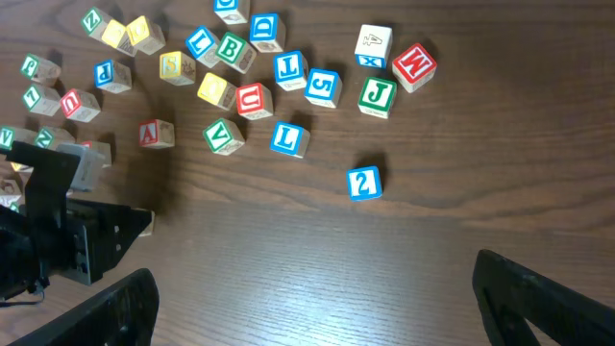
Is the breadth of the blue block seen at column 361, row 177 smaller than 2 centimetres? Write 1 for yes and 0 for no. 0
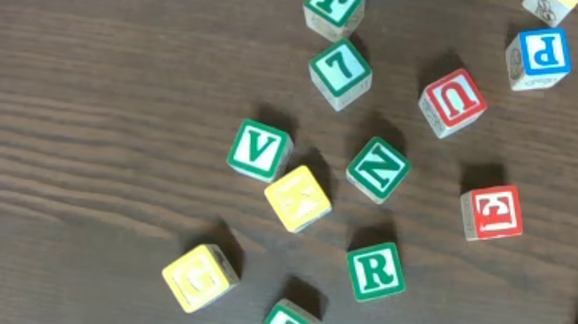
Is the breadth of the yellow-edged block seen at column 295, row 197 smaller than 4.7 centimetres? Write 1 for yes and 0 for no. 1
